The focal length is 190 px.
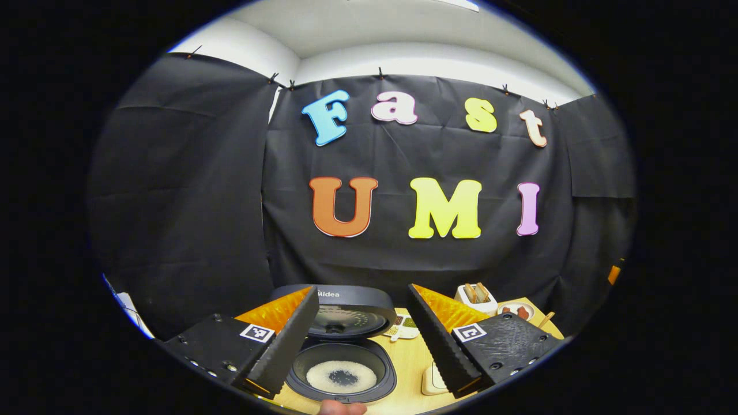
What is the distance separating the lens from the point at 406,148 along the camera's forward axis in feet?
2.528

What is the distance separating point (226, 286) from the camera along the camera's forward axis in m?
0.589

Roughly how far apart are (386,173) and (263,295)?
96.1 cm

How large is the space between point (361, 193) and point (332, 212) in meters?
0.161

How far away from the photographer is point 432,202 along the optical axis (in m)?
0.748

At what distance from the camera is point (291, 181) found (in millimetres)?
831

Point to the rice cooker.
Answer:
[341, 369]

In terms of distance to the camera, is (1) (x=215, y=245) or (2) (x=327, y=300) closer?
(2) (x=327, y=300)

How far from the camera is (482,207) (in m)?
0.705

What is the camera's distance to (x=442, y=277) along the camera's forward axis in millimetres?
705

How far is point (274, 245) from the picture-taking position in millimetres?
838

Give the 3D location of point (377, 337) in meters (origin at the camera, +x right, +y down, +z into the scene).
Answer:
(0.037, 0.488, 0.471)

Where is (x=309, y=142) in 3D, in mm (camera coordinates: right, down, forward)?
(-282, -372, 827)

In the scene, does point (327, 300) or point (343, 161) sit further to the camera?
point (343, 161)

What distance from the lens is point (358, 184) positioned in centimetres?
80.2

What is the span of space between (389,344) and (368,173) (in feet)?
2.535

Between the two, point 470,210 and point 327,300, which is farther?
point 470,210

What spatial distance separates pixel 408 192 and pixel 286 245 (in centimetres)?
64.3
